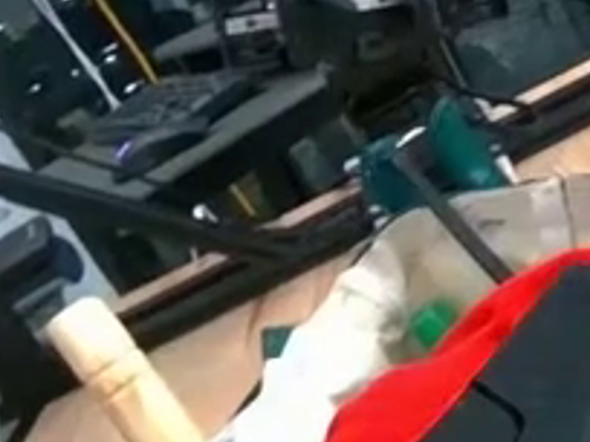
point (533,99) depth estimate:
824 millimetres
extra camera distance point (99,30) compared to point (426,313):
3682 millimetres
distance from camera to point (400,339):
302 millimetres
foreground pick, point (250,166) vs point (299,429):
Point (299,429)
